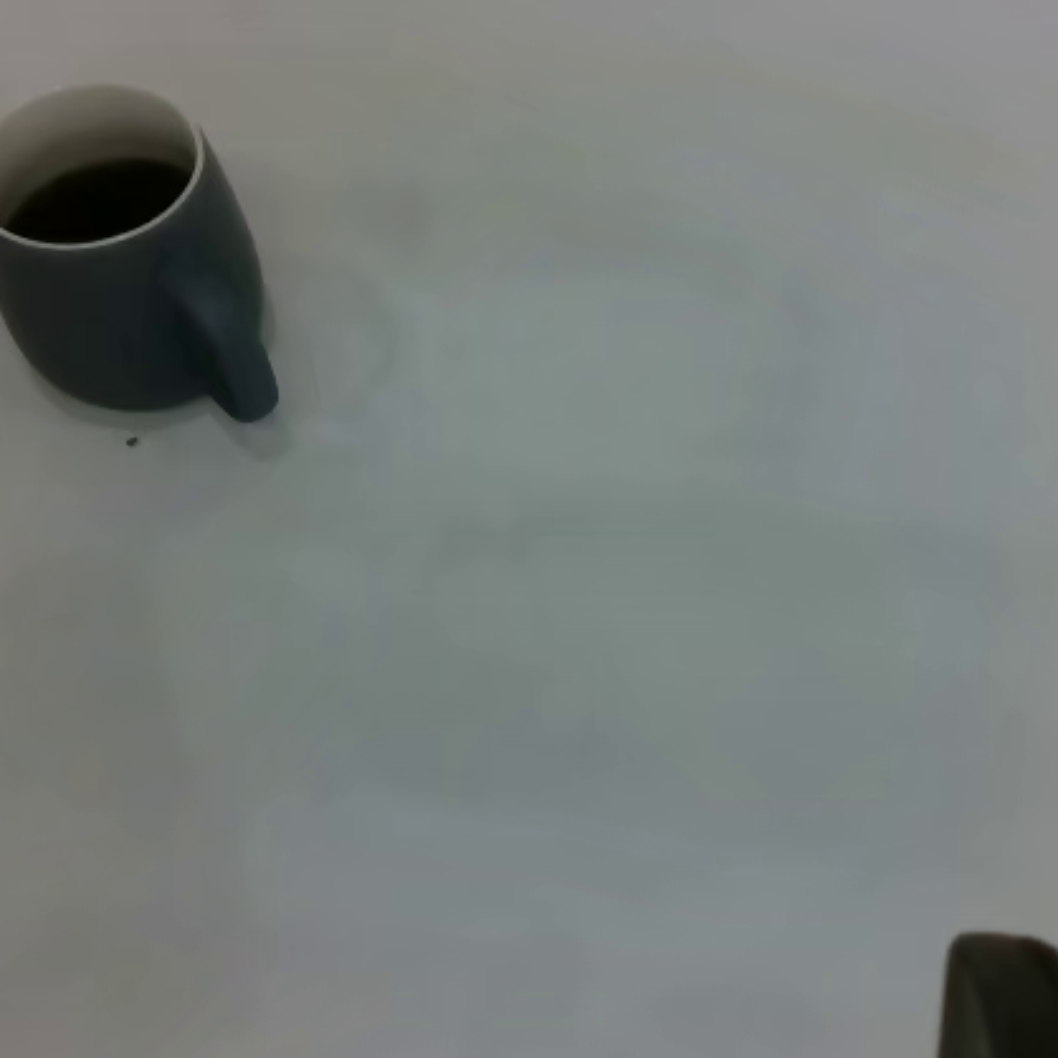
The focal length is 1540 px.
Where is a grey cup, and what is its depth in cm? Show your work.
Position in the image: (125, 292)
Endpoints: (69, 91), (166, 408)
Span in pixels = √((166 − 69)² + (408 − 91)²) = 332 px
Physical span ≈ 11.5 cm
Distance from the camera = focal length × physical span / span in pixels = 1540 × 11.5 / 332 = 53.3 cm
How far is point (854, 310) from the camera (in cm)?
61.6
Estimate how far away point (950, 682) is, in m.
0.533
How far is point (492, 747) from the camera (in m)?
0.517
